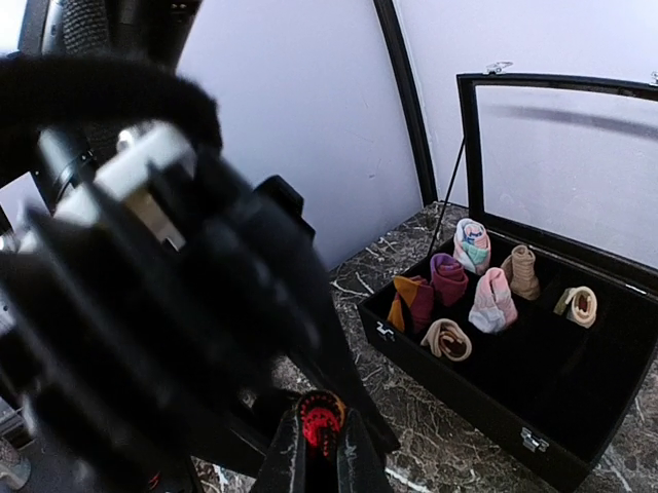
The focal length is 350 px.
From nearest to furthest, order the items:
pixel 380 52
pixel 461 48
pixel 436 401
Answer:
pixel 436 401, pixel 461 48, pixel 380 52

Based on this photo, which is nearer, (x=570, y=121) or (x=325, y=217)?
(x=570, y=121)

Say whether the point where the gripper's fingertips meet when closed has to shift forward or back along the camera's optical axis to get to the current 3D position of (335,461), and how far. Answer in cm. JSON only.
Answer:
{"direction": "back", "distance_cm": 2.7}

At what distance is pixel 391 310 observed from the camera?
45.7 centimetres

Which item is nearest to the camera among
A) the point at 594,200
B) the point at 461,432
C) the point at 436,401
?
the point at 461,432

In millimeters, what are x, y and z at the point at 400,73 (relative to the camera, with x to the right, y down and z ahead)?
(183, -391, 715)

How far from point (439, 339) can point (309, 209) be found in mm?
417

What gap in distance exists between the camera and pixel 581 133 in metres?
0.440

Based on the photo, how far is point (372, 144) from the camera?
2.470 ft

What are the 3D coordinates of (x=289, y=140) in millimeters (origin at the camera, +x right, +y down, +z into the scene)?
(-57, -203, 647)

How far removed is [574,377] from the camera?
29.9 cm

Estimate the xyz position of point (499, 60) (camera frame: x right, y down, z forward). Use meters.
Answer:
(0.324, -0.337, 0.518)

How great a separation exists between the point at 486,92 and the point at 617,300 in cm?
41.9

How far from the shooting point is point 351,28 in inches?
25.25

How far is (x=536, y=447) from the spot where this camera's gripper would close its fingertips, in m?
0.272

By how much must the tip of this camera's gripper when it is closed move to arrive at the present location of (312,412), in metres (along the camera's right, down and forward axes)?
(-0.002, -0.009, -0.008)

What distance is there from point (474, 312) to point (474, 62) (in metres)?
0.477

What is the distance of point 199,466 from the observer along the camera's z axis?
1.276ft

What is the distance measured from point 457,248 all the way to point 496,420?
0.913 feet

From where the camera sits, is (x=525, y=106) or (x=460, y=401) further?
(x=525, y=106)

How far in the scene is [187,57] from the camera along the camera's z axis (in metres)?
0.501

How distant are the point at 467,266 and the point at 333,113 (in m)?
0.401

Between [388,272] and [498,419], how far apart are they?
37.9 cm

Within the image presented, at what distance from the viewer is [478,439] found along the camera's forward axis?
1.066 feet

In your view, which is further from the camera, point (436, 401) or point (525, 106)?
point (525, 106)

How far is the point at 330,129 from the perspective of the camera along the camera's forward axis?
27.06 inches

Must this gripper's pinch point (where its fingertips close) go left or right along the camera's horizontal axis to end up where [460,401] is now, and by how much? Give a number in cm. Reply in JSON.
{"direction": "right", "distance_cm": 15.4}
